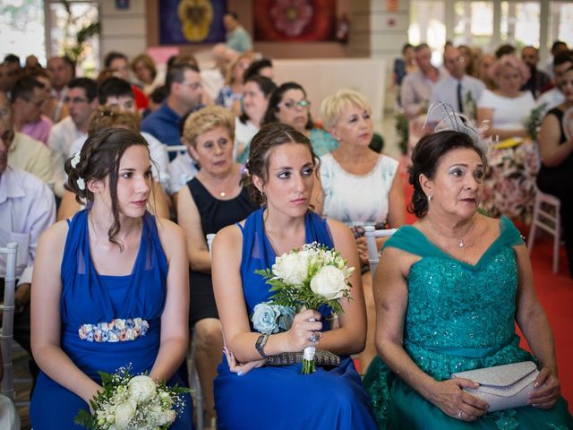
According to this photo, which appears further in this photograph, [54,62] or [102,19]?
[102,19]

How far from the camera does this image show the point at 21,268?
14.1 ft

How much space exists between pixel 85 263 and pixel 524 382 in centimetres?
163

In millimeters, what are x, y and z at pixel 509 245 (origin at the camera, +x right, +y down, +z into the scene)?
(847, 114, 3150)

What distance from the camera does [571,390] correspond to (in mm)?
4336

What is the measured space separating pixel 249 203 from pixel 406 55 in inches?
455

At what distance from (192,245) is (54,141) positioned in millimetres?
2688

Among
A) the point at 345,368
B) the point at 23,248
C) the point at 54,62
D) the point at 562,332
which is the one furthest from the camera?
the point at 54,62

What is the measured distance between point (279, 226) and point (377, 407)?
0.78 metres

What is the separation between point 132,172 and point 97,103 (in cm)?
391

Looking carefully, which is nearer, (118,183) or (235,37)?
(118,183)

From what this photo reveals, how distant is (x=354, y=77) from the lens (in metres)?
16.9

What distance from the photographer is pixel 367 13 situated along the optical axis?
65.8 feet

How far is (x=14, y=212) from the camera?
14.0 feet

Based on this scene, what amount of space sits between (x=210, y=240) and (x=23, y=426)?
1.37 meters

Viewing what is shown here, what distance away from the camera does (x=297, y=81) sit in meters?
16.2

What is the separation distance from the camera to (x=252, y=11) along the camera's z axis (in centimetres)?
2219

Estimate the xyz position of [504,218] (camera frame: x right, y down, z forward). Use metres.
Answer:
(0.85, 0.01, 3.22)

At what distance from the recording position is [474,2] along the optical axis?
2125cm

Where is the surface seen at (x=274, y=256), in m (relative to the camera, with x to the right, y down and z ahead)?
(-0.05, 0.16, 3.13)

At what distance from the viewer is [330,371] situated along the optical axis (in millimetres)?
2875

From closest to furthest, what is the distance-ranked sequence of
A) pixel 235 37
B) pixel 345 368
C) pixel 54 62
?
pixel 345 368, pixel 54 62, pixel 235 37

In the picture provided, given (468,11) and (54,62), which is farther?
(468,11)
